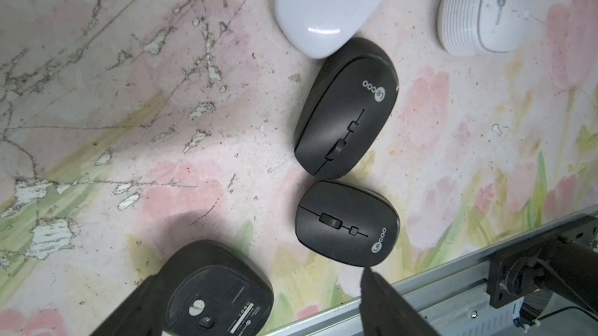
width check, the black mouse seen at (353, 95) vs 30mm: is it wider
yes
